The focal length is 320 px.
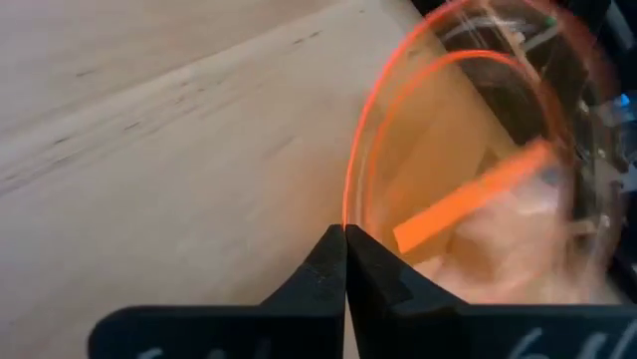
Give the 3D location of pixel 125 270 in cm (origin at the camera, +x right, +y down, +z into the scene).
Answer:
(-5.0, 2.3, 8.3)

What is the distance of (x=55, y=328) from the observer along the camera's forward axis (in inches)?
2.84

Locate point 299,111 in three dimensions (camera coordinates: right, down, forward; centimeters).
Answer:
(-0.7, -3.0, 13.7)

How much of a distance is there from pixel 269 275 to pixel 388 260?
0.044 metres

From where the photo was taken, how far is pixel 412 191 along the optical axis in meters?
0.160

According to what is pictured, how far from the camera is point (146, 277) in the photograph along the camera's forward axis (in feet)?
0.280

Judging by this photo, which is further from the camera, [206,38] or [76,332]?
[206,38]

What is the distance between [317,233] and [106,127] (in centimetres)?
7.6

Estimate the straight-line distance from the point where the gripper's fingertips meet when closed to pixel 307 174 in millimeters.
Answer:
32

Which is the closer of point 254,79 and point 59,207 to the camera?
point 59,207

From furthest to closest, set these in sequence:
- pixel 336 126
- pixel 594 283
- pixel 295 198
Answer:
pixel 594 283
pixel 336 126
pixel 295 198

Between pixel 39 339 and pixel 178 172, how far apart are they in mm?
51

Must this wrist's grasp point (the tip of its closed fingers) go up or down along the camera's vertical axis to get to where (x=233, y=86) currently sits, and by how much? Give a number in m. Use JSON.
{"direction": "up", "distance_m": 0.055}

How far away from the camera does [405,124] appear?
0.177m

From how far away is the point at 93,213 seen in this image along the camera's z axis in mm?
84

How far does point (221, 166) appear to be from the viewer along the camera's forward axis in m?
0.108

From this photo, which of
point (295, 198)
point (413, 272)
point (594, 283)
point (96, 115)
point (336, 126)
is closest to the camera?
point (413, 272)

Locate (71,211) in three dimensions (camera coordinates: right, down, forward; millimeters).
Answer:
(-62, 8, 81)

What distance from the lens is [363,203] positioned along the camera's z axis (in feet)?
0.455

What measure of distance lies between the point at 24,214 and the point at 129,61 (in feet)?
0.180

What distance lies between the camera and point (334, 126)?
0.478 feet

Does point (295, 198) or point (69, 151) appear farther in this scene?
point (295, 198)

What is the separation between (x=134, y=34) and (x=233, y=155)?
2.05 inches

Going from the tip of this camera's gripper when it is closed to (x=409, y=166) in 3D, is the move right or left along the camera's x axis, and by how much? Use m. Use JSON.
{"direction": "right", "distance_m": 0.038}

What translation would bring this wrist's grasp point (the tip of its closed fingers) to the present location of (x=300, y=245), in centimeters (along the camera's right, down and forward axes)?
(-1.6, 0.4, 0.5)

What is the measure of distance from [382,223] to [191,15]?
11.5 centimetres

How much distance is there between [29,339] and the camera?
0.228 feet
